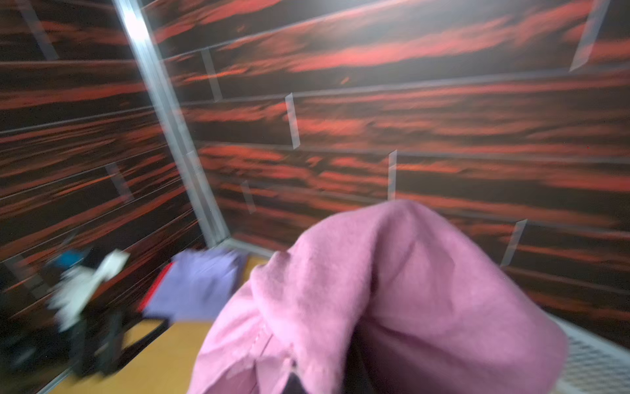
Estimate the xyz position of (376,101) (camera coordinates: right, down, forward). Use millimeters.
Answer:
(102, -151, 381)

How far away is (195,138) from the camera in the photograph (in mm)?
663

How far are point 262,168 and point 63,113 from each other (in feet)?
1.473

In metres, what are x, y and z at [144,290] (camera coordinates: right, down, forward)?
(-0.546, 0.279, 0.695)

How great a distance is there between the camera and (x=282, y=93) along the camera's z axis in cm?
45.5

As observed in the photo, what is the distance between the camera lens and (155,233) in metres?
0.700

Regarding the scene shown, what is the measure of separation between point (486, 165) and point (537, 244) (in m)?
0.166

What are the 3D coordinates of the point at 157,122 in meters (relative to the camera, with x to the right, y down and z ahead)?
(-0.480, -0.205, 0.664)

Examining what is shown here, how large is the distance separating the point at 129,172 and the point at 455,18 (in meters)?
0.798

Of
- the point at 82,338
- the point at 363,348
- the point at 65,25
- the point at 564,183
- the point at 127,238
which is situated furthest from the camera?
the point at 127,238

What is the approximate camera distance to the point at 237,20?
1.400 feet

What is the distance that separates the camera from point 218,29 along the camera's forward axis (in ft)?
1.493

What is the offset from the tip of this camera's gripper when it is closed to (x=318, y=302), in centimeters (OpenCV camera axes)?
(0.0, -1.5, -1.6)

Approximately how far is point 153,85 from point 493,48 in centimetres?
77.5

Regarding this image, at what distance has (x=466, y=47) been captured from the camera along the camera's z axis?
0.298 metres

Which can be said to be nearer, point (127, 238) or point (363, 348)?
point (363, 348)

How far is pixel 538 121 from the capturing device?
0.987 feet

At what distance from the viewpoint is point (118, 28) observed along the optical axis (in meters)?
0.556

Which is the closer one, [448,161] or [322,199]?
[448,161]

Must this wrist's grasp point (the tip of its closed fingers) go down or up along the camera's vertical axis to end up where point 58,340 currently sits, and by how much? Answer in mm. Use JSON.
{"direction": "down", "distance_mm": 114}

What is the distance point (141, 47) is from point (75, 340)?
63.8cm

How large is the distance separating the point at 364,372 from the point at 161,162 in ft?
2.669

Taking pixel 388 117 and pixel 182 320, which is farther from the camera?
pixel 182 320

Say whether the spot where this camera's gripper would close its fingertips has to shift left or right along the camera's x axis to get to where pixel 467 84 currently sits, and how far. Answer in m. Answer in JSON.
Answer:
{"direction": "right", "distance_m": 0.214}

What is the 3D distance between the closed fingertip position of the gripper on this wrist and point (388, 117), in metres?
0.362

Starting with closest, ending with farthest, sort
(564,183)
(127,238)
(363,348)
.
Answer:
(363,348), (564,183), (127,238)

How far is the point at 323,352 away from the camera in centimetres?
6.6
